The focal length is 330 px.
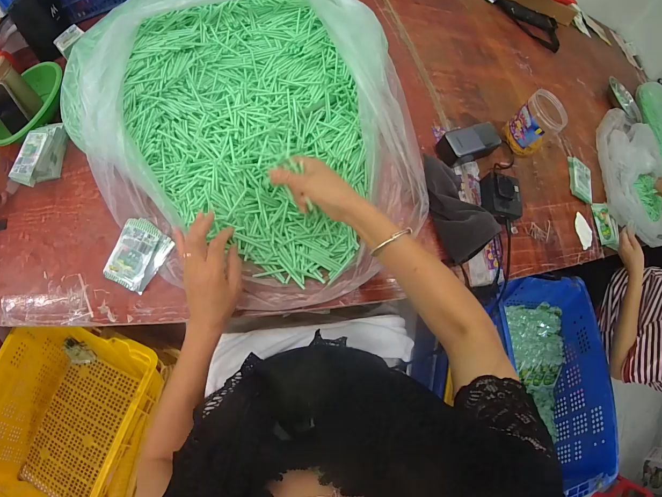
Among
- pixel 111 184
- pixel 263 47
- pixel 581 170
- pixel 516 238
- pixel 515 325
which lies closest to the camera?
pixel 111 184

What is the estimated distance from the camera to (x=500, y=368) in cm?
30.9

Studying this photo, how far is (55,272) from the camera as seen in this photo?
445 millimetres

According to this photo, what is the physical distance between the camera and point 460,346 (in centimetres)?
35.2

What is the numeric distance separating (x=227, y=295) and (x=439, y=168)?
0.38 m

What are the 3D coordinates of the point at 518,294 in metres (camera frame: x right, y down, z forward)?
(0.530, 0.122, 0.805)

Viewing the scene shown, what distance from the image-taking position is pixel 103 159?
41.1 centimetres

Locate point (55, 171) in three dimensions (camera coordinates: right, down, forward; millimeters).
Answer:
(-543, -162, 474)

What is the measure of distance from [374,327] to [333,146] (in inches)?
13.32

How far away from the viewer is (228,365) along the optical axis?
0.54 m

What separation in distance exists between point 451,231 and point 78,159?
2.357 ft

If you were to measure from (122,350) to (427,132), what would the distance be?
79.4 cm

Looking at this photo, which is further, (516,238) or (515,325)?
(515,325)

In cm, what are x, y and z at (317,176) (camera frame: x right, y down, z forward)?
(-1.6, -9.5, 42.9)

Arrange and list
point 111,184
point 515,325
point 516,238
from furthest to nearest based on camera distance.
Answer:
point 515,325 → point 516,238 → point 111,184

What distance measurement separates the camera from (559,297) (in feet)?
2.71

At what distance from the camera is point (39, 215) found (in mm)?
459

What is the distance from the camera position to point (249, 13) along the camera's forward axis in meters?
0.48

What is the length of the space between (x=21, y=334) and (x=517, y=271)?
1143 mm

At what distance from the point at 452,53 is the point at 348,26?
1.243 feet

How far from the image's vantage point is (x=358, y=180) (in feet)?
1.72

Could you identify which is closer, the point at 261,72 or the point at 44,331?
the point at 261,72

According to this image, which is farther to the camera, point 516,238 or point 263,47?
point 516,238
